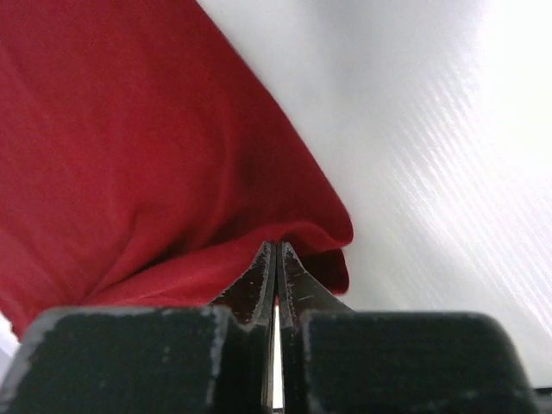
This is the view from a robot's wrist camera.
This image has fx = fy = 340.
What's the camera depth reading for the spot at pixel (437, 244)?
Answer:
7.2 inches
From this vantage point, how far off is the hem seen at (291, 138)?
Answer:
7.3 inches
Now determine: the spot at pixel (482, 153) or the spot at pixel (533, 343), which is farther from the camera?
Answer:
The spot at pixel (533, 343)
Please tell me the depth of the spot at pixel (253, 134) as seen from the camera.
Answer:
7.7 inches
